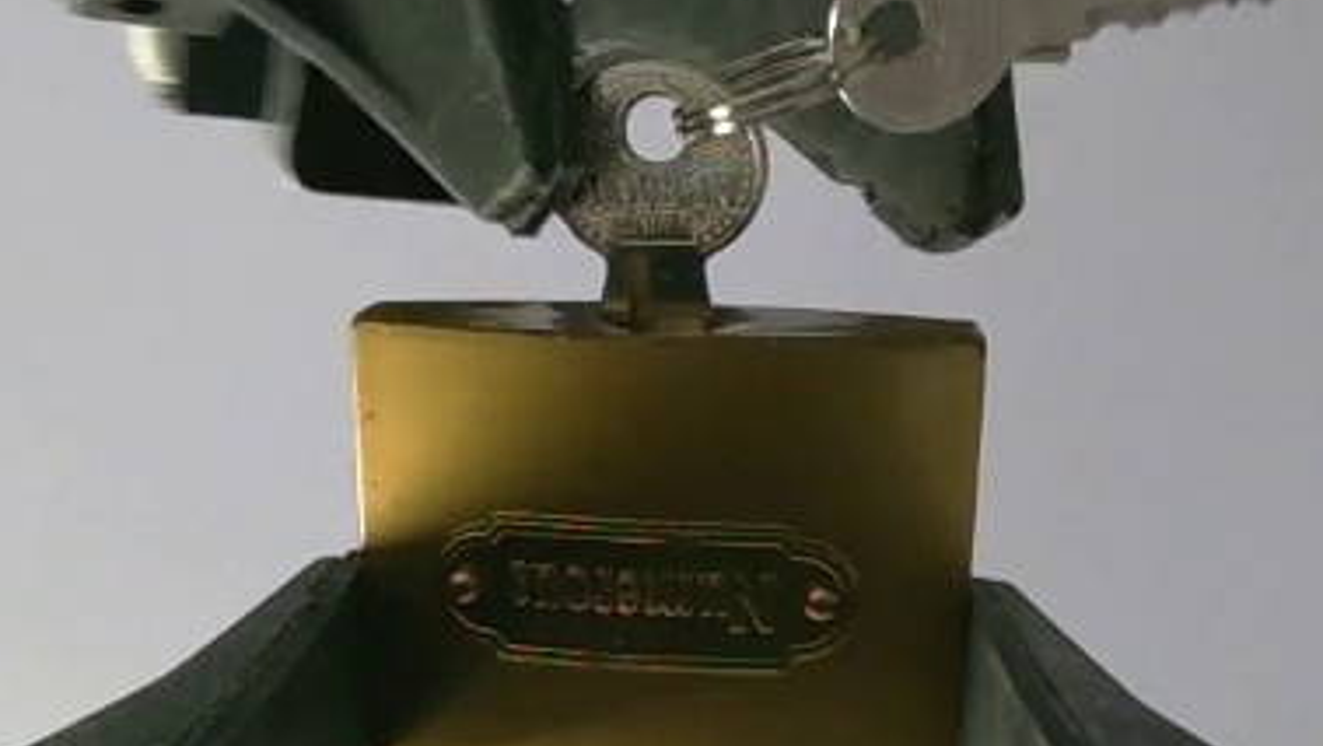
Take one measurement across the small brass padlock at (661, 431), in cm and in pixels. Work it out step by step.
Physical size ~ 5.5 cm
Edges: (357, 416), (979, 448)
Apparent size = sqrt((979 - 357)**2 + (448 - 416)**2) = 623 px
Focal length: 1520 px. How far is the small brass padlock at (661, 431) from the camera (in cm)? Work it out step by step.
Distance = focal length * physical size / apparent size = 1520 * 5.5 / 623 = 13.4 cm
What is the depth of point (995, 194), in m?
0.161
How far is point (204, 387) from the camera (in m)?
0.800
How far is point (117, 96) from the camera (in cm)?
82.1
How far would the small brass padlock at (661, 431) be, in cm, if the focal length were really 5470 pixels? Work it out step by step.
Distance = focal length * physical size / apparent size = 5470 * 5.5 / 623 = 48.3 cm
